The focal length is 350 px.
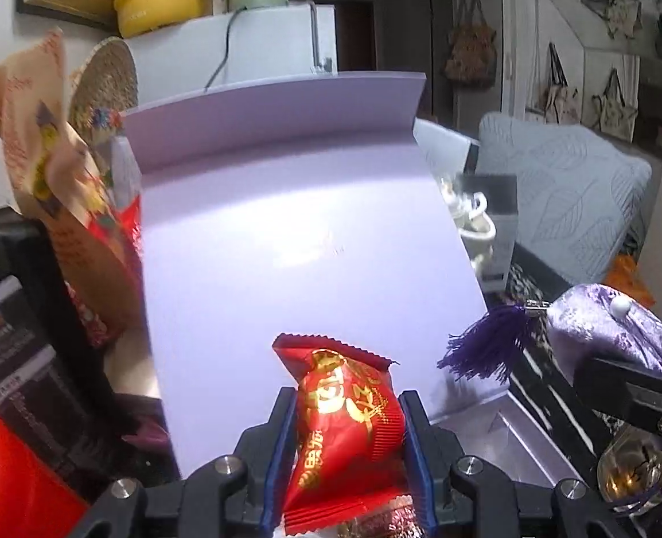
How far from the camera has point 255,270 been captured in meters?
0.220

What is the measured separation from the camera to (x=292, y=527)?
2.95 inches

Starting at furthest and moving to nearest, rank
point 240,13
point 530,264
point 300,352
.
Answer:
point 240,13
point 530,264
point 300,352

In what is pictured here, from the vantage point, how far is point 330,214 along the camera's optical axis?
242 millimetres

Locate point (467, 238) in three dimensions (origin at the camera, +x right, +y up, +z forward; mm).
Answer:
(107, 25, 263)

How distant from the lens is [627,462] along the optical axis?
15.1 centimetres

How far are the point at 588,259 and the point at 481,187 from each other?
32.3cm

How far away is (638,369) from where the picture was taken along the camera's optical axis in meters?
0.074

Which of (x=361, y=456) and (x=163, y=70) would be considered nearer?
(x=361, y=456)

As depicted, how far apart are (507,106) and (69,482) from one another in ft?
6.734

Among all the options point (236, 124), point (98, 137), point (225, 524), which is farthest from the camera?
point (98, 137)

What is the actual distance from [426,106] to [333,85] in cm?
305.5

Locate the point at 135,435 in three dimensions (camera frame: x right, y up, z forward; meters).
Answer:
(-0.157, -0.126, 0.224)

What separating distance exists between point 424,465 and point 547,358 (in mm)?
313

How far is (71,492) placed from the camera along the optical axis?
13.1 cm

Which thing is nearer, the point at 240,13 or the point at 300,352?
the point at 300,352

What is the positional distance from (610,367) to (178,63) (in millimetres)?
896

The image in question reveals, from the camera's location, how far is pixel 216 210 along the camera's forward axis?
0.233 meters

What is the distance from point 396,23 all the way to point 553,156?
315.4 centimetres

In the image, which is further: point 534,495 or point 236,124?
point 236,124

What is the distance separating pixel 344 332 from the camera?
212mm

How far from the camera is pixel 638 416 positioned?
0.069 metres

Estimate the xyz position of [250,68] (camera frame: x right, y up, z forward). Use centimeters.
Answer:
(-18.9, 47.4, 71.7)
